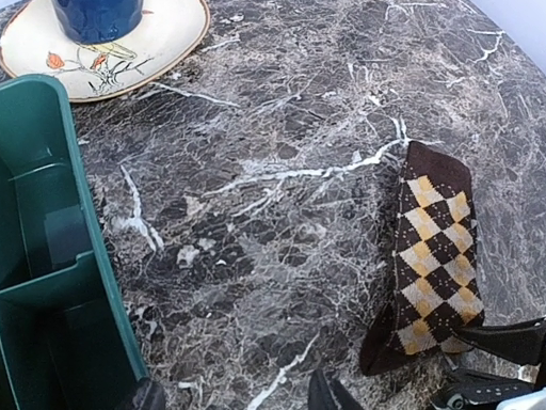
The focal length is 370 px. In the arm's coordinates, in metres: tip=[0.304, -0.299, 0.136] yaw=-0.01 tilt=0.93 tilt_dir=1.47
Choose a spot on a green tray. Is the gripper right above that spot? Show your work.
Green tray: at (18, 356)
Where the gripper would land: (210, 385)
Offset right in the image: about -0.098 m
Offset up in the image: about 0.007 m
Image right, in the arm's axes = (cos(yaw), sin(yaw)) = (cos(-0.01), sin(-0.01)) = (1.000, -0.010)
Image up, in the arm's axes = (-sin(yaw), cos(yaw)) = (0.010, 1.000)
Move = offset right * image right + offset up * image up = -0.098 * (1.000, -0.010) + 0.007 * (0.010, 1.000) = (-0.098, 0.008) m
New position = tip + move = (0.304, -0.299) + (-0.098, 0.008) = (0.206, -0.291) m
Length of the move = sqrt((-0.098)^2 + 0.008^2) = 0.098 m
Lined up (within 0.02 m)? 0.098 >= 0.02, so no
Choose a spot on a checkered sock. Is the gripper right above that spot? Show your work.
Checkered sock: at (435, 293)
Where the gripper would land: (210, 385)
Offset right in the image: about 0.152 m
Offset up in the image: about 0.048 m
Image right, in the arm's axes = (cos(yaw), sin(yaw)) = (cos(-0.01), sin(-0.01)) = (1.000, -0.010)
Image up, in the arm's axes = (-sin(yaw), cos(yaw)) = (0.010, 1.000)
Move = offset right * image right + offset up * image up = 0.152 * (1.000, -0.010) + 0.048 * (0.010, 1.000) = (0.152, 0.046) m
New position = tip + move = (0.304, -0.299) + (0.152, 0.046) = (0.456, -0.253) m
Length of the move = sqrt(0.152^2 + 0.046^2) = 0.159 m
Lined up (within 0.02 m)? 0.159 >= 0.02, so no
